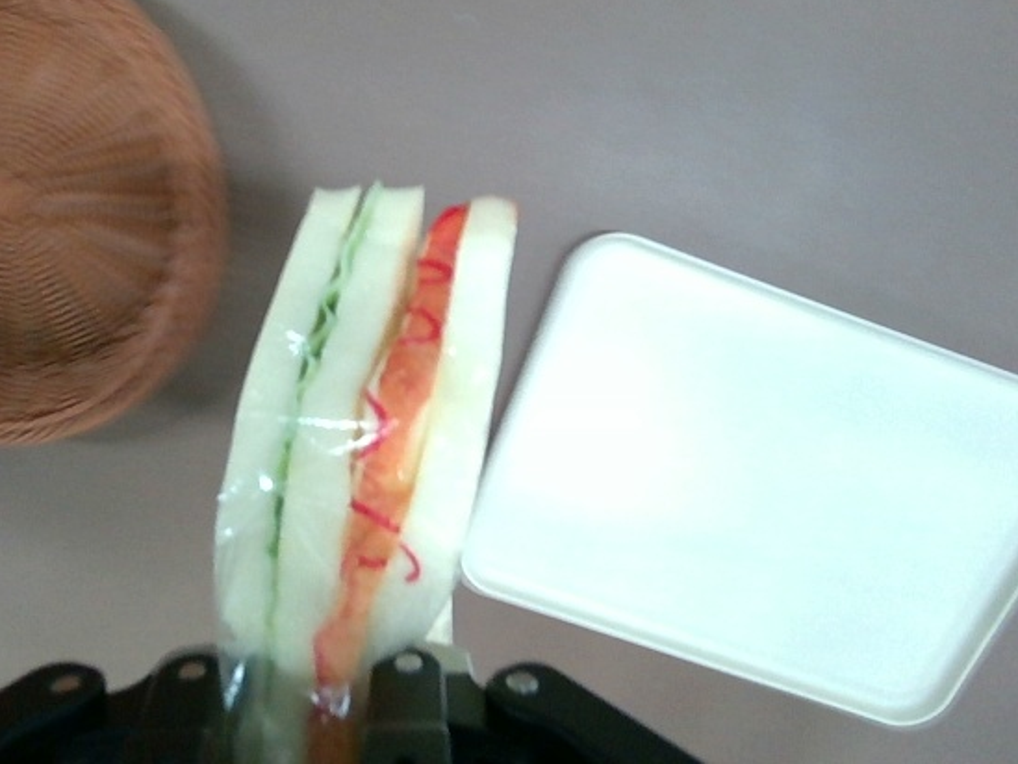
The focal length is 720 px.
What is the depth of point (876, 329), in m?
0.456
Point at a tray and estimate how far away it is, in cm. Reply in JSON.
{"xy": [761, 488], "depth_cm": 48.3}
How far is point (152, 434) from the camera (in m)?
0.490
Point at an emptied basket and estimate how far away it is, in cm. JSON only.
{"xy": [10, 180], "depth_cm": 44.1}
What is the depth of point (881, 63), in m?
0.421
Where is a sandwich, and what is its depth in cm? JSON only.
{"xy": [362, 432], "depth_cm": 12.2}
